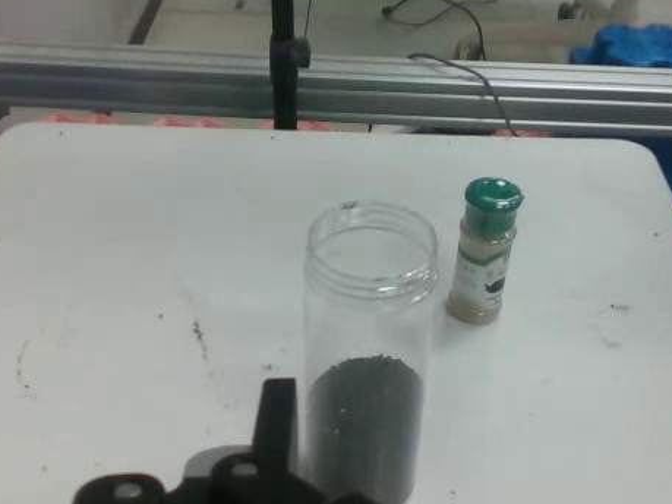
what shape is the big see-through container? a tall cylinder
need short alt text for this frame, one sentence A clear open container partly filled with dark grains stands beside a small shaker bottle on a scuffed table.
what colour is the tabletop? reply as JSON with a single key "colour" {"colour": "white"}
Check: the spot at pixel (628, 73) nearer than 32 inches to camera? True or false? False.
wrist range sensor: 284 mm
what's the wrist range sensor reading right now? 284 mm
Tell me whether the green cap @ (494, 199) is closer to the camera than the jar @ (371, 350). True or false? False.
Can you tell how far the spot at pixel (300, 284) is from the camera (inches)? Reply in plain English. The spot at pixel (300, 284) has a depth from the camera of 25.6 inches.
